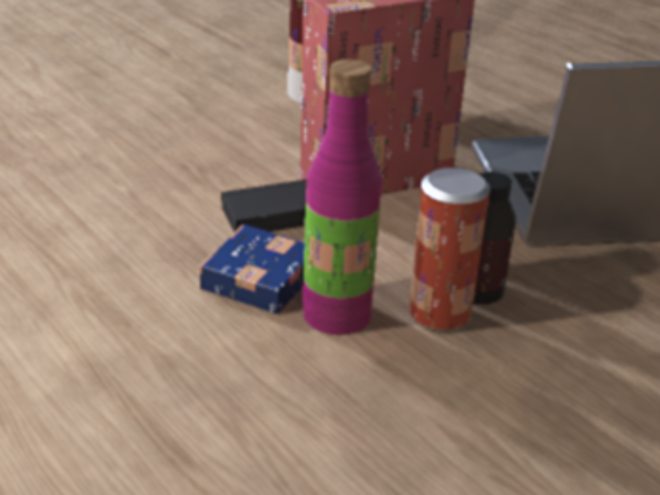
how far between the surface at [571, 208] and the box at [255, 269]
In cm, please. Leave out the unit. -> 30.3
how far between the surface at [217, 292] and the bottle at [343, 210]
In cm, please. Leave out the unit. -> 16.9
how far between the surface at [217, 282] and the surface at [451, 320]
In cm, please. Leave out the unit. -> 20.7
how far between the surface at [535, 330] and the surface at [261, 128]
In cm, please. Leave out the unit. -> 45.4
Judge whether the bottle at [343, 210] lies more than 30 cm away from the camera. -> Yes.
